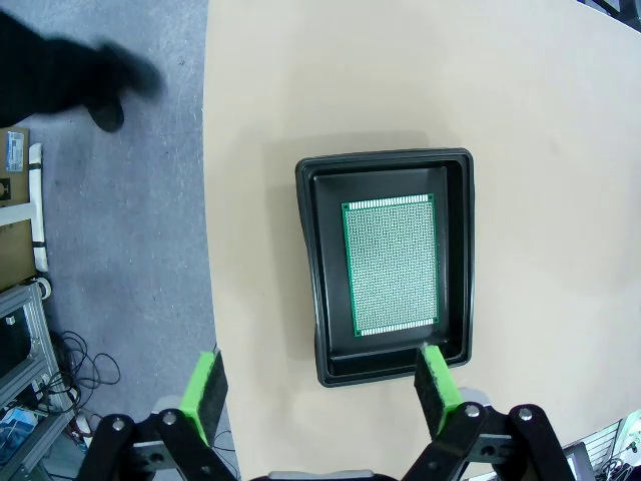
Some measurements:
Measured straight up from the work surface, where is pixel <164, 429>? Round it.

8 inches

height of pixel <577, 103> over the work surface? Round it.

0 inches

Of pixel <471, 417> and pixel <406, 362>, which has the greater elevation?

Pixel <471, 417>

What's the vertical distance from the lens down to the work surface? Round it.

12 inches

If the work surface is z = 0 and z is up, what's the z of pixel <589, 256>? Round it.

0 inches

